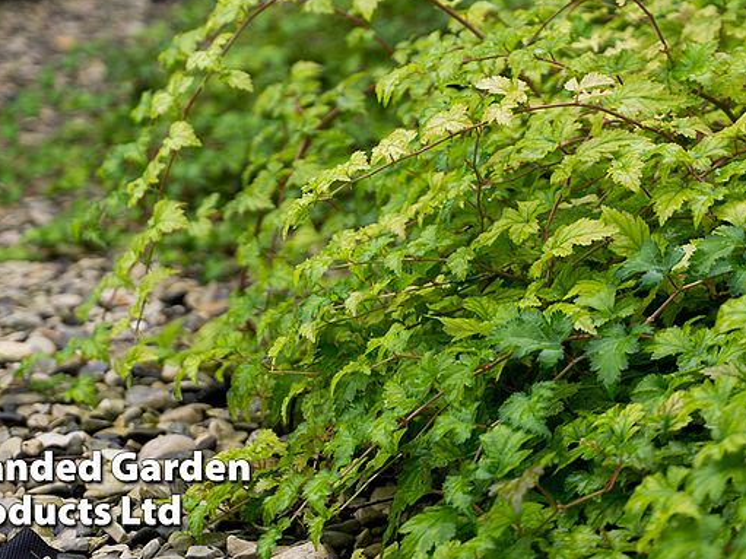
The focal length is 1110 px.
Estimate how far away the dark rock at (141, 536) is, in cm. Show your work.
Opposite edges: (128, 546), (155, 528)
Real size ≈ 6.6 cm
Size in pixels = √((155 − 128)² + (546 − 528)²) = 32 px
Distance = focal length × real size ÷ size in pixels = 1110 × 6.6 ÷ 32 = 228.9 cm
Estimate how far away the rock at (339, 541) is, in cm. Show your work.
Opposite edges: (321, 541), (354, 541)
Real size ≈ 6.5 cm
Size in pixels = 354 − 321 = 33 px
Distance = focal length × real size ÷ size in pixels = 1110 × 6.5 ÷ 33 = 218.6 cm
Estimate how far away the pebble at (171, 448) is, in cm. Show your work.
Opposite edges: (141, 448), (196, 445)
Real size ≈ 12.8 cm
Size in pixels = √((196 − 141)² + (448 − 445)²) = 55 px
Distance = focal length × real size ÷ size in pixels = 1110 × 12.8 ÷ 55 = 258.3 cm
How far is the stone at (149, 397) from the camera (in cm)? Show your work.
Opposite edges: (125, 395), (174, 400)
Real size ≈ 12.5 cm
Size in pixels = √((174 − 125)² + (400 − 395)²) = 49 px
Distance = focal length × real size ÷ size in pixels = 1110 × 12.5 ÷ 49 = 283.2 cm
